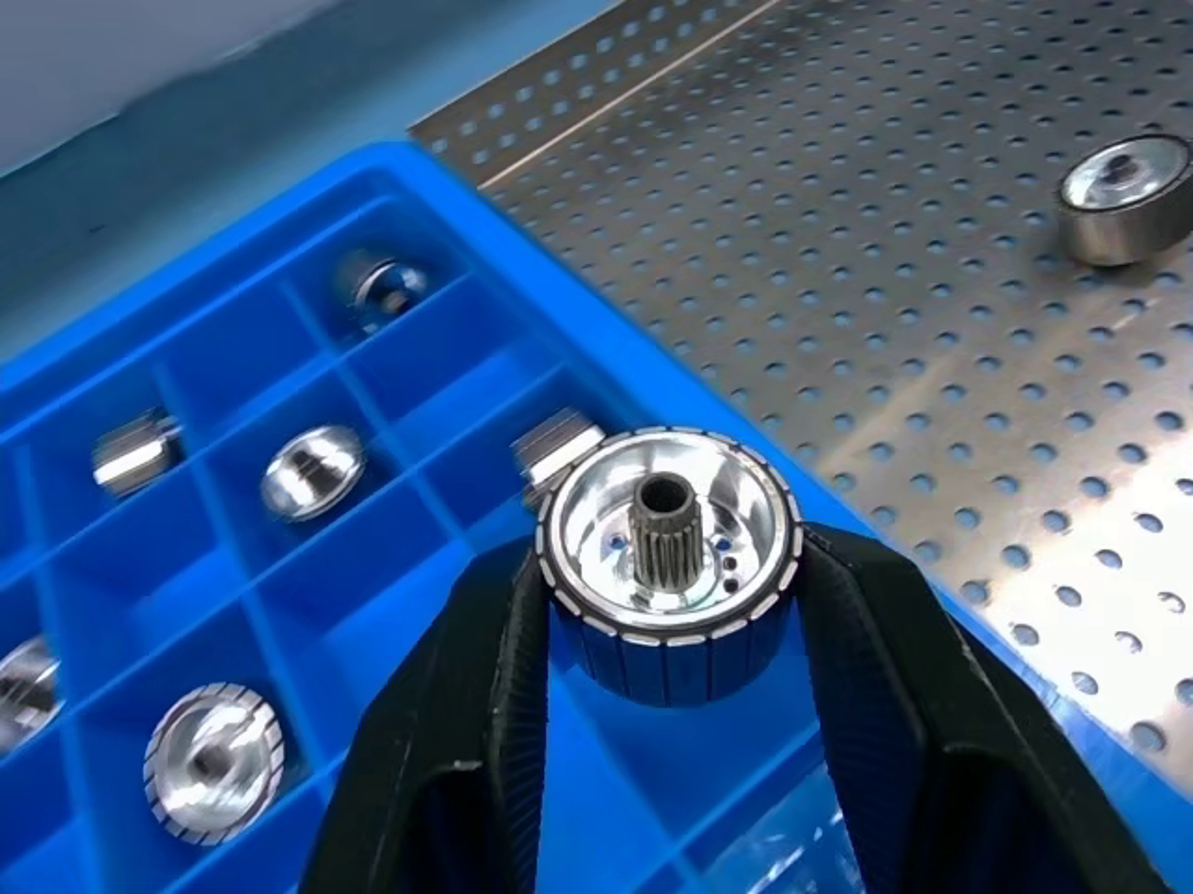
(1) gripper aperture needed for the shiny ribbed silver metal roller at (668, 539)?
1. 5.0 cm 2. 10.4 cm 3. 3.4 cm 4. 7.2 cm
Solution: 3
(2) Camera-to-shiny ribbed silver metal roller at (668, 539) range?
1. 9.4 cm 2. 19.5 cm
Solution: 1
